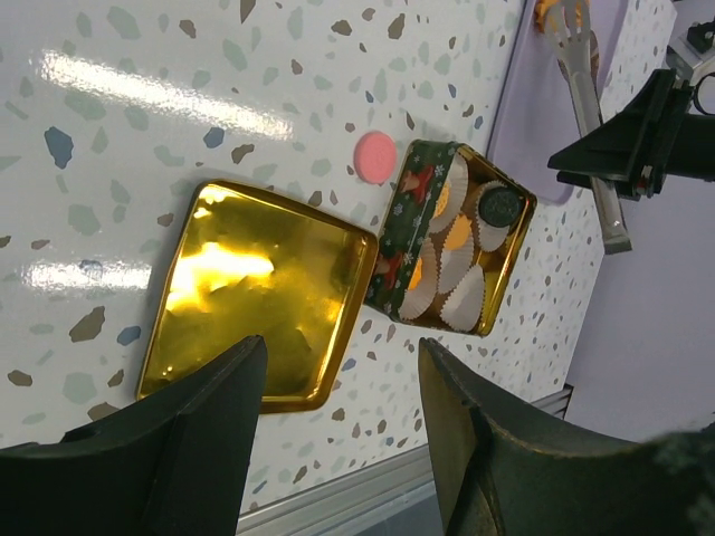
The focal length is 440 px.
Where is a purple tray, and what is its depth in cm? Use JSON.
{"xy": [534, 125], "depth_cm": 53.4}
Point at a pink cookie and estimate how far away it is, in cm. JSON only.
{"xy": [375, 151], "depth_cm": 38.0}
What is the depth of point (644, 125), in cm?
39.0
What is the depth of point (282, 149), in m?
0.327
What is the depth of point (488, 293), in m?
0.513
